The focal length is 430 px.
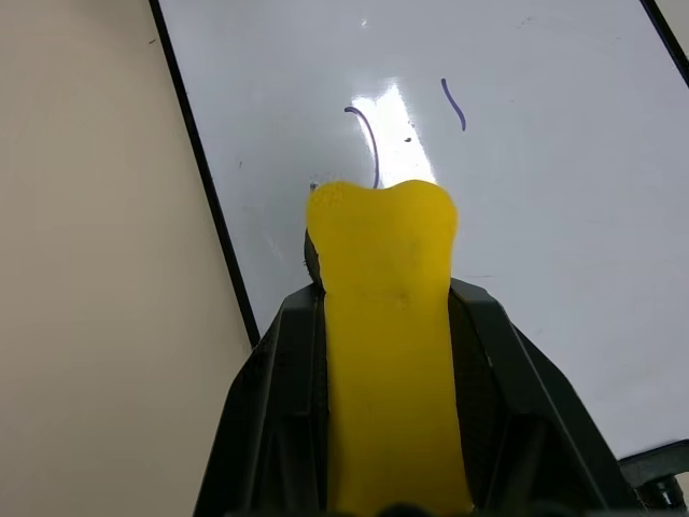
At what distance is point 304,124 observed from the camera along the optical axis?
0.185 m

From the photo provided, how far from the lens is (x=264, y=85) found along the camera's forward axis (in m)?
0.188

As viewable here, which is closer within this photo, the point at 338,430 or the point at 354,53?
the point at 338,430

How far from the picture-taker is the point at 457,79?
0.182 meters

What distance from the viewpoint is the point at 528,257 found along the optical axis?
0.560 feet

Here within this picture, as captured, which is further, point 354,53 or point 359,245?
point 354,53

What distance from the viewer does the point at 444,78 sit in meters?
0.184

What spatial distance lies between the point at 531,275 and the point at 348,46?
0.128 m

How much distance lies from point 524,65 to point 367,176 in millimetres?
83

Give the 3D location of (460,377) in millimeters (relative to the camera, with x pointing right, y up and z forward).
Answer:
(21, -21, 74)

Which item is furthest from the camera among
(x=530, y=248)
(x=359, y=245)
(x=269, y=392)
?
(x=530, y=248)

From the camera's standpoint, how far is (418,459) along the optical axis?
0.072 meters

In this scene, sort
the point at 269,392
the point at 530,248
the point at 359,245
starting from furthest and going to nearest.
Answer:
the point at 530,248 → the point at 359,245 → the point at 269,392

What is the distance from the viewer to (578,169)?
0.175 m

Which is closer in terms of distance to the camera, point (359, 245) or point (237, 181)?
point (359, 245)

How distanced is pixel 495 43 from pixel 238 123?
118 mm

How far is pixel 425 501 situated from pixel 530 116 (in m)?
0.160

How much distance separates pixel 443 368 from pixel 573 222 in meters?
0.127

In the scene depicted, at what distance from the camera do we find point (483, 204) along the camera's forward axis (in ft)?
0.568

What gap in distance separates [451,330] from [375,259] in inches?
0.79

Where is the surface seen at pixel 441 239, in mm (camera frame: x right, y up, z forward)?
(21, 4, 88)

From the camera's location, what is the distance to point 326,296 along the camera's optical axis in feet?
0.267

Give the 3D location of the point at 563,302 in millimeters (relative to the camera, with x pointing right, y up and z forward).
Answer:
(89, -17, 168)
